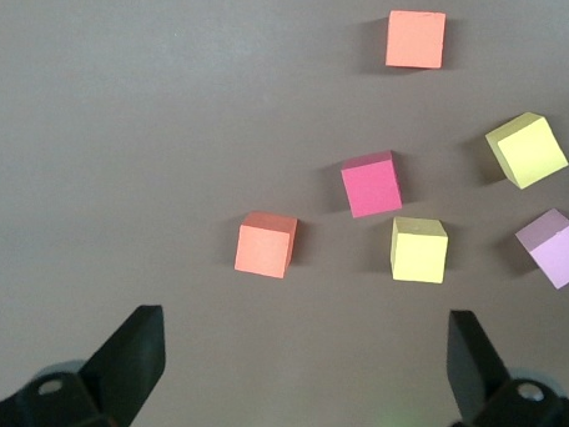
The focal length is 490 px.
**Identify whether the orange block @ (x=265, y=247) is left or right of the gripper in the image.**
I'd say left.

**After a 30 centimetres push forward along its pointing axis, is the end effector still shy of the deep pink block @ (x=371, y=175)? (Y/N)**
Y

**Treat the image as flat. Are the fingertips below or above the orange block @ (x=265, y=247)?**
In the image, the fingertips are below the orange block @ (x=265, y=247).

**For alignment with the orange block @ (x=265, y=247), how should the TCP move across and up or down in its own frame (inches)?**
Move 3.1 inches left and 3.6 inches down.

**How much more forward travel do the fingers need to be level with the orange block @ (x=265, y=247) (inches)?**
It's 16.5 inches.

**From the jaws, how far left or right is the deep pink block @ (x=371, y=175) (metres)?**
Around 0.049 metres right.

